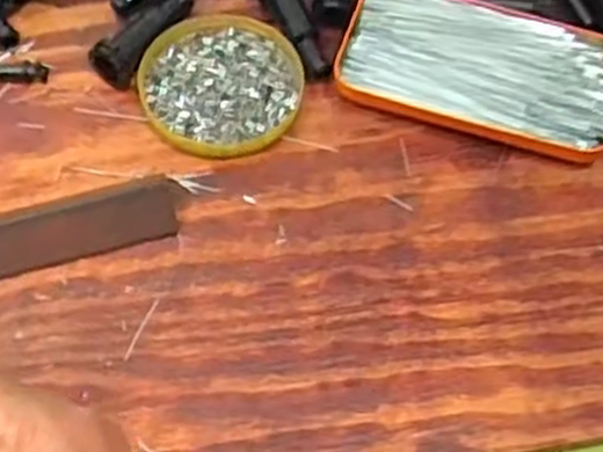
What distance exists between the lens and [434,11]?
0.482 meters

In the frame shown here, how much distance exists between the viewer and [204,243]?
43.5cm

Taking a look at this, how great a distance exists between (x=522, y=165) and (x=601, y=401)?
0.419 ft

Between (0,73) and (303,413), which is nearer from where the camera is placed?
(303,413)

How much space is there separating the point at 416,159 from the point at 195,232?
0.395ft

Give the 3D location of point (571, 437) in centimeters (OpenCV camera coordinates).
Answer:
(11.9, 9.4, 39.2)

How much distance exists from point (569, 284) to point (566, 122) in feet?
0.276

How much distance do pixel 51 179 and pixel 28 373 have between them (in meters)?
0.104

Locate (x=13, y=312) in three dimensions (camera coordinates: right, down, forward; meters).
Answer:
(-0.134, 0.040, 0.416)

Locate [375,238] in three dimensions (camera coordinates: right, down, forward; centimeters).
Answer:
(3.6, 0.6, 44.3)

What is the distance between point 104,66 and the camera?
471 mm

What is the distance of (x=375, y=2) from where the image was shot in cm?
48.6

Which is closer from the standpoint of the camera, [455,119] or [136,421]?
[136,421]

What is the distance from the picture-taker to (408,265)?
433 millimetres

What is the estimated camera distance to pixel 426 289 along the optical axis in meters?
0.428

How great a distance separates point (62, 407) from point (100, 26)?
330mm

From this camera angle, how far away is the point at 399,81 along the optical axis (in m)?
0.471

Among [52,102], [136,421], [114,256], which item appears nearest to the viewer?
[136,421]

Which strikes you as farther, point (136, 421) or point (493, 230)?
point (493, 230)

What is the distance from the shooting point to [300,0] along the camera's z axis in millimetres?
494

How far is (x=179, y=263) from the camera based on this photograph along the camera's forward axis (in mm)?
430

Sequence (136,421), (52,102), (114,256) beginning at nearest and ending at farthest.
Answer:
(136,421) → (114,256) → (52,102)

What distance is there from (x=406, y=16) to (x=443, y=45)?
1.01 inches
